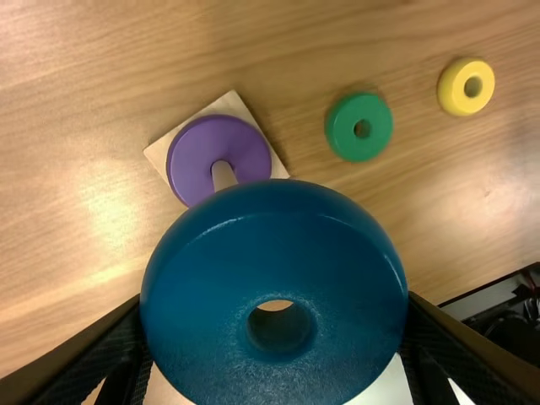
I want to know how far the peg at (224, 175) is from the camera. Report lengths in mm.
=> 212 mm
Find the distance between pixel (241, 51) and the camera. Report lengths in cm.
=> 25.6 cm
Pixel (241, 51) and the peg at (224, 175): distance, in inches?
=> 4.3 in
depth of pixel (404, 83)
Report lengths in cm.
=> 29.2 cm
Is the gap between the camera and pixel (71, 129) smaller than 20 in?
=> Yes
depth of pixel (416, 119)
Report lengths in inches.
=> 12.0 in
